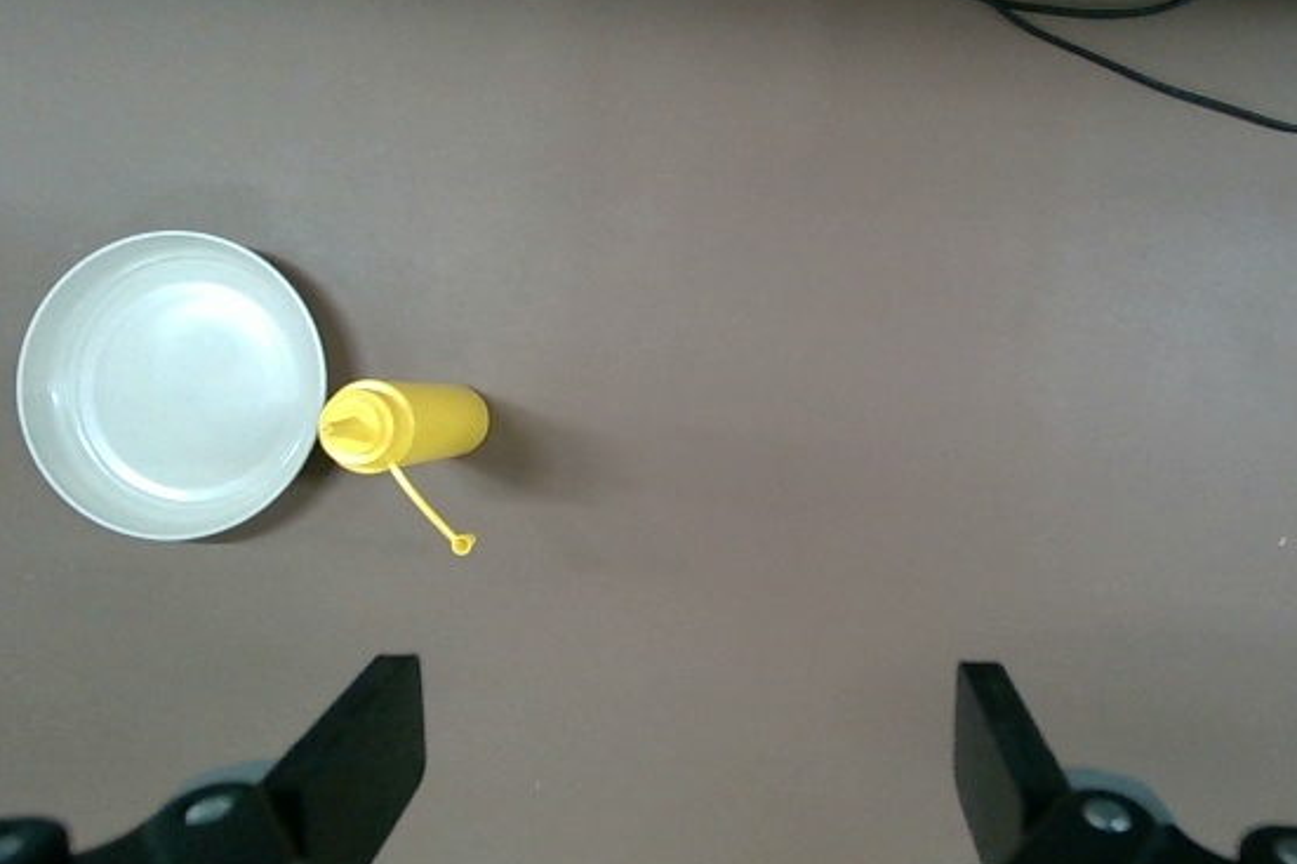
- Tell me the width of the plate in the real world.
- Close to 195 millimeters.
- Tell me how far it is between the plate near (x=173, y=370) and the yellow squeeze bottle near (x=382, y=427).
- Around 249 millimeters.
